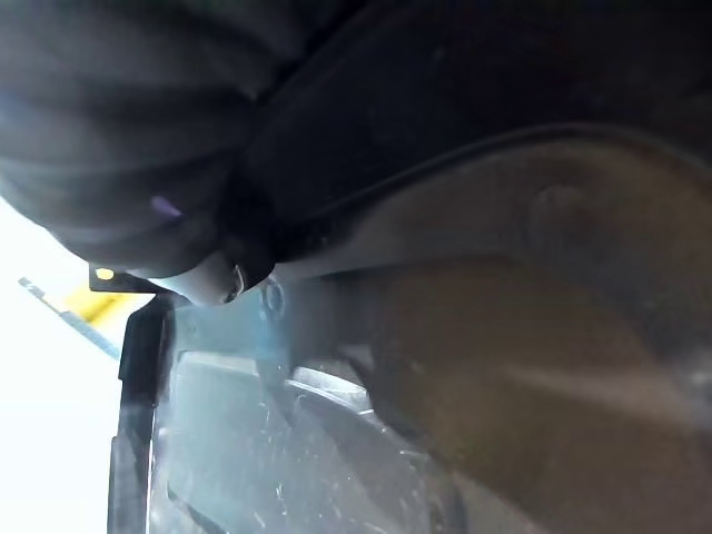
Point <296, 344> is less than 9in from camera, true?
Yes
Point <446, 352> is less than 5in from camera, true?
Yes
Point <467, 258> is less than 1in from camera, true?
No
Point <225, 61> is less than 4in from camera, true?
Yes
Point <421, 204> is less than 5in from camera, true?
Yes
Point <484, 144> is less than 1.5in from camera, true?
No
